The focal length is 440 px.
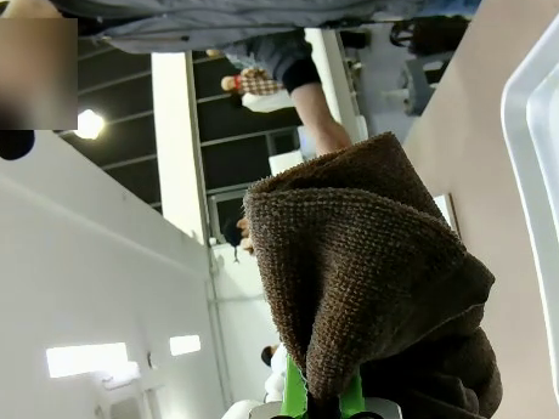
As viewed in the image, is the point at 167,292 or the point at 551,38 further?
the point at 167,292

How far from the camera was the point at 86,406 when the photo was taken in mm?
2368

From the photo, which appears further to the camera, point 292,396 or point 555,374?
point 555,374

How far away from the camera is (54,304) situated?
7.673 feet

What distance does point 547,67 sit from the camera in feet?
1.144

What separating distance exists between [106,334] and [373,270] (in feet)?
10.323

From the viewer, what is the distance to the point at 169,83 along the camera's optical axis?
614.4 centimetres

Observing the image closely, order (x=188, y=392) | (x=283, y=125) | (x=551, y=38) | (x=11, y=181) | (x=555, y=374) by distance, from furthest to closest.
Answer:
(x=283, y=125)
(x=188, y=392)
(x=11, y=181)
(x=555, y=374)
(x=551, y=38)

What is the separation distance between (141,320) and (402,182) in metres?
3.706

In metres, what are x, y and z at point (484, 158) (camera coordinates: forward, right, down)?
(0.549, 0.273, -0.072)

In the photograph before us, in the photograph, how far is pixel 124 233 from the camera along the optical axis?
3580 mm

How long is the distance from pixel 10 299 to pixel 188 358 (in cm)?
274.6

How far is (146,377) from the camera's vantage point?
3.302m

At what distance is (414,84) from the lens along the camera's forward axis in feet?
7.037

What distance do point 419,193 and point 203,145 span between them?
6295mm

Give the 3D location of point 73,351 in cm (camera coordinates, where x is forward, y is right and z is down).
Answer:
(240.6, -126.8, 84.0)

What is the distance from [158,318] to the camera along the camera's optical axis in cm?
390.2

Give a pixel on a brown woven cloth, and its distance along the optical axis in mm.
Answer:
(367, 272), 108 mm
